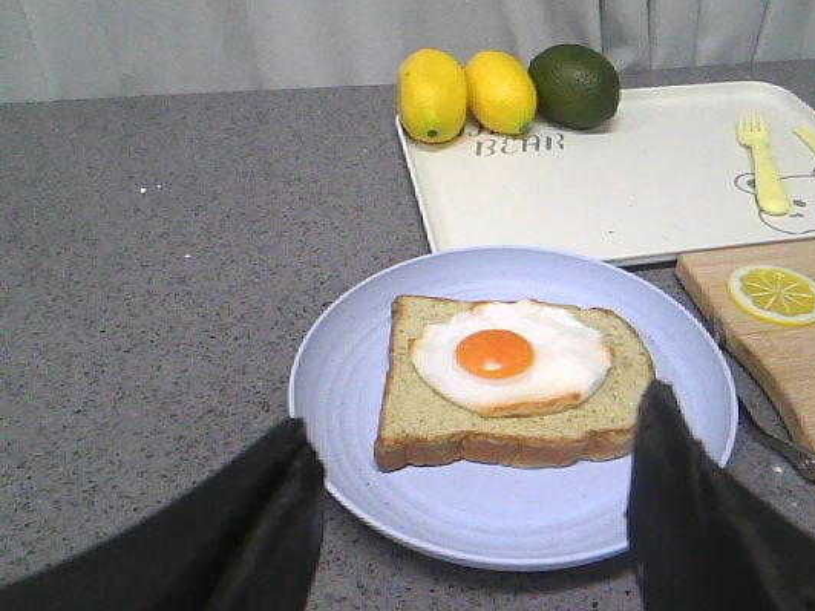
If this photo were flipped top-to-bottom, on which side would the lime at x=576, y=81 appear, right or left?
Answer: right
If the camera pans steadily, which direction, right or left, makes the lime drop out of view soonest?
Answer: left
